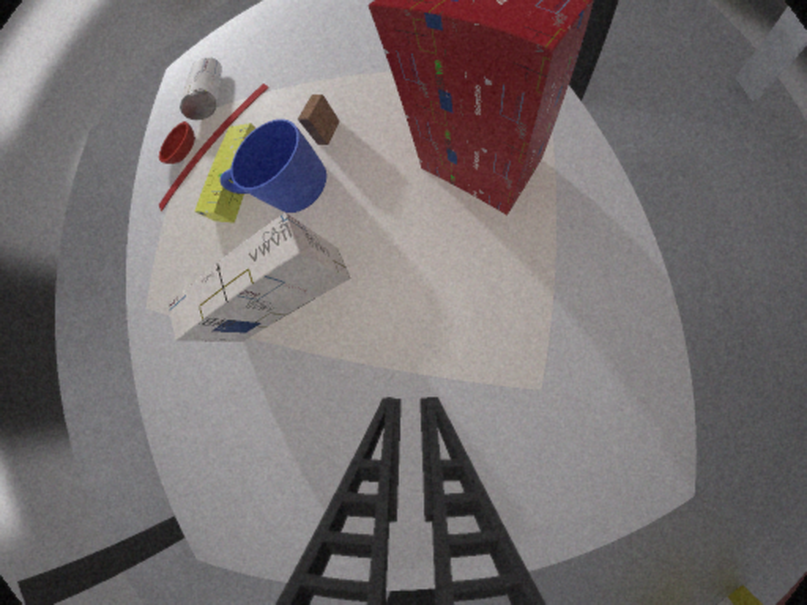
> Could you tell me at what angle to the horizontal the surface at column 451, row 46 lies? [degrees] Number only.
90
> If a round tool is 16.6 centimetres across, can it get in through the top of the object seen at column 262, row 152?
nope
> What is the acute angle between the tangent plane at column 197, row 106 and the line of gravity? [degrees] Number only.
0
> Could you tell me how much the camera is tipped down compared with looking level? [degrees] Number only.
77
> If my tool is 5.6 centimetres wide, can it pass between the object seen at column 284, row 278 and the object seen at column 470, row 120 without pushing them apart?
yep
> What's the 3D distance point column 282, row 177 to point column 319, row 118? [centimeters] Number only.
9.3
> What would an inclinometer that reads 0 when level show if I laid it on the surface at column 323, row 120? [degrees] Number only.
90
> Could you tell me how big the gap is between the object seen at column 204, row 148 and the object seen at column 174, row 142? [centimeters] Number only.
2.2
